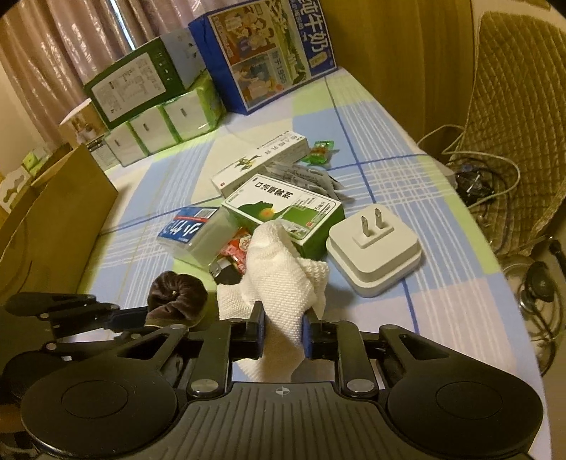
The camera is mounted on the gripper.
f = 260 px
1. What's the depth of the spot at pixel (348, 106) in this frame?
about 16.4 inches
2. How far from the camera would you say the spot at pixel (357, 253) is?
about 7.5 inches
3. How far does the spot at pixel (452, 127) sit from the spot at pixel (326, 129)?
about 25.3 inches
4. For this photo, is the spot at pixel (125, 248) or the spot at pixel (277, 75) closer to the camera?
the spot at pixel (125, 248)
5. Which one's nearer, the spot at pixel (326, 129) or the spot at pixel (452, 127)?
the spot at pixel (326, 129)
6. Checking: how far is the spot at pixel (269, 323) from my camera right now?
about 4.9 inches
7. Straight-line distance, the spot at pixel (357, 253) to the spot at pixel (125, 248)?
about 12.2 inches
